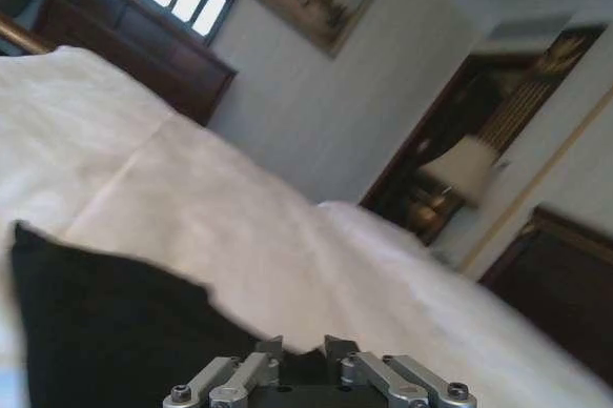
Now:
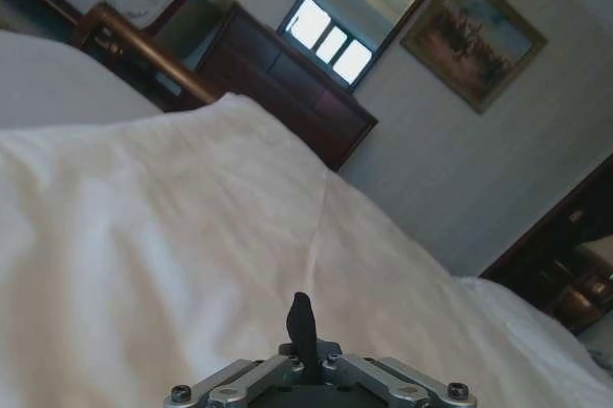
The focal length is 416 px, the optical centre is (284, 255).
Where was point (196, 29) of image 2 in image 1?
out of view
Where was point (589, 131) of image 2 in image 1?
[424, 69]
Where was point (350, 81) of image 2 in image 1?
[205, 35]
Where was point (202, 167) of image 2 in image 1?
[15, 98]
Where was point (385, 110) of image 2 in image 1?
[245, 62]
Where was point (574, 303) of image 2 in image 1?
[422, 216]
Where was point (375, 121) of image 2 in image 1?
[235, 72]
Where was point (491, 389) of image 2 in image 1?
[305, 259]
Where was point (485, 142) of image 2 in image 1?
[340, 85]
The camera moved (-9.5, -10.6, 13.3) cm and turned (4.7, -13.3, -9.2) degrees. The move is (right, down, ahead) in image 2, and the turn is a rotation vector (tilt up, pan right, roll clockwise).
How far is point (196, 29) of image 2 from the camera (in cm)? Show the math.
In image 1: out of view, so can't triangulate
Depth by eye ≈ 267.7 cm
